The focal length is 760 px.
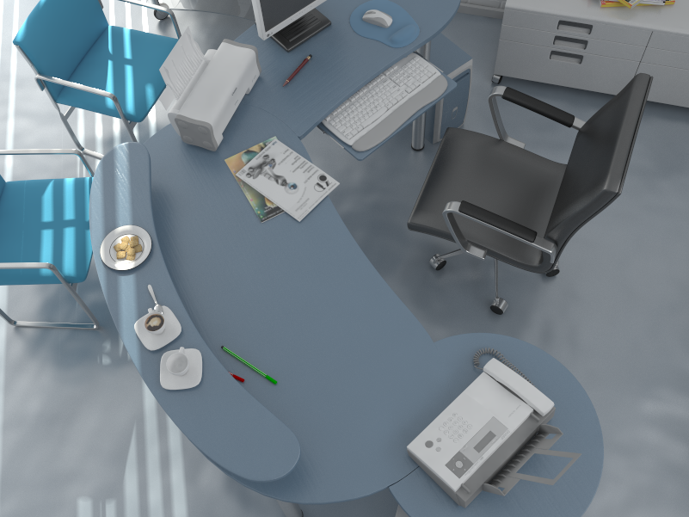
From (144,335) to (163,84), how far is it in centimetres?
155

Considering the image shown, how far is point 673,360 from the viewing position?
301 centimetres

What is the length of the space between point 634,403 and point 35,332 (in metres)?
2.44

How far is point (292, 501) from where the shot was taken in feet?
6.77

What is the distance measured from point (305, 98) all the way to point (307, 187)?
0.40 m

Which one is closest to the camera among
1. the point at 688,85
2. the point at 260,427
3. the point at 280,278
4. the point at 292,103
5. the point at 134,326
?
the point at 260,427

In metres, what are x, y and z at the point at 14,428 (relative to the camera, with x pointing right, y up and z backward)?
(-1.32, -0.68, -2.99)

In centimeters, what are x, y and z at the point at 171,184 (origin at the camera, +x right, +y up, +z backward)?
(-60, 25, -260)

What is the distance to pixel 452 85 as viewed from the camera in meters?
2.85

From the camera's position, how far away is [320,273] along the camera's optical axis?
7.89 ft

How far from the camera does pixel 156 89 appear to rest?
332cm

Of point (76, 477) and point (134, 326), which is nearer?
point (134, 326)

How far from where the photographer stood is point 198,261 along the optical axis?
96.4 inches

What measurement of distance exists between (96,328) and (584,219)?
78.3 inches

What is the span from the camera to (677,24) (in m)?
3.22

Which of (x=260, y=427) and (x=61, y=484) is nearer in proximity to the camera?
(x=260, y=427)

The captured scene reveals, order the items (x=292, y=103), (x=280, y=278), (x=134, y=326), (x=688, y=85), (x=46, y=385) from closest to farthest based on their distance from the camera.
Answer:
(x=134, y=326) → (x=280, y=278) → (x=292, y=103) → (x=46, y=385) → (x=688, y=85)

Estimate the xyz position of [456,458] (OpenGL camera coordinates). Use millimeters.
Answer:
(293, -527, -2017)

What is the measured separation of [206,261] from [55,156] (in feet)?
5.34

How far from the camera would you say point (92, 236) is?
2.35m

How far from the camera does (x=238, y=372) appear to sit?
226 cm

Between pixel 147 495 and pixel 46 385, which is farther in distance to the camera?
pixel 46 385

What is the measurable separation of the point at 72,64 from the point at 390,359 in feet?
6.95
